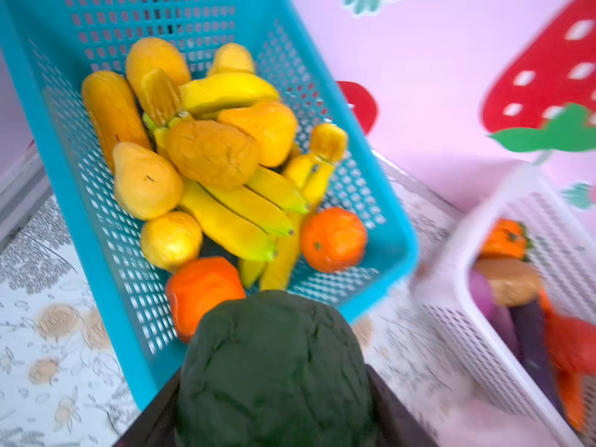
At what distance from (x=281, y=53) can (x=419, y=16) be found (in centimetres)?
15.5

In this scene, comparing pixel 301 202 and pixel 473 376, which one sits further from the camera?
pixel 473 376

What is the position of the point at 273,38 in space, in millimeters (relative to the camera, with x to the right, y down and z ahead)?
(-31, -207, 308)

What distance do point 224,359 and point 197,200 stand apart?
8.48 inches

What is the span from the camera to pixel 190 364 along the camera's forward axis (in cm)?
6.4

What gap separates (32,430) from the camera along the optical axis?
180mm

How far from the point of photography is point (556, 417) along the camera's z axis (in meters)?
0.260

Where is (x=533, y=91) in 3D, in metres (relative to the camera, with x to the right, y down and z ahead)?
(0.268, -0.140, 0.319)

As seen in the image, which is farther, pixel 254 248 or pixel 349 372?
pixel 254 248

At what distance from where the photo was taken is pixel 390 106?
15.18 inches

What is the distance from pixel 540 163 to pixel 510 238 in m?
0.102

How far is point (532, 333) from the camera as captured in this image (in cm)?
36.4

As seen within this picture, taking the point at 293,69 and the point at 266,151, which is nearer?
the point at 266,151

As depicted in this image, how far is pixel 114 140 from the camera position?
0.232 metres

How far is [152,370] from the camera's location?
0.496ft

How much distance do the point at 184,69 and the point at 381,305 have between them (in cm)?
36.4

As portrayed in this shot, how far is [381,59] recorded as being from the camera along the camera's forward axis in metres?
0.342

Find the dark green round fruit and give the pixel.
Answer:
(273, 368)
